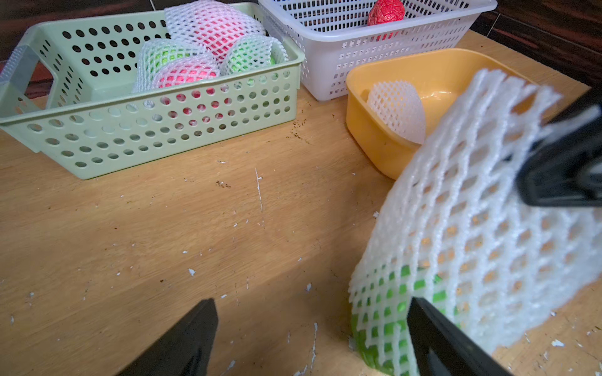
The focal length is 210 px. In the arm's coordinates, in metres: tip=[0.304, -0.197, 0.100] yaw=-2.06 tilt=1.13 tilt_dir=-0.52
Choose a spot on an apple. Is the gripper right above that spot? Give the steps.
Apple: at (388, 322)
Going straight down, the gripper lands at: (302, 334)
Error right in the image ≈ 0.046 m
Error up in the image ≈ -0.001 m
Image right, in the arm's axes = (cos(yaw), sin(yaw)) = (cos(-2.06), sin(-2.06)) = (-0.470, -0.883)
Image up, in the arm's axes = (-sin(yaw), cos(yaw)) = (0.883, -0.470)
Move = error right × image right + error up × image up = 0.046 × (-0.470, -0.883) + (-0.001) × (0.883, -0.470) = (-0.023, -0.040) m
Goal = tip + move = (0.304, -0.197) + (-0.023, -0.040) = (0.281, -0.237) m
Length of the move = √((-0.023)² + (-0.040)²) = 0.046 m
Lined up (within 0.02 m)? 0.046 ≥ 0.02, so no
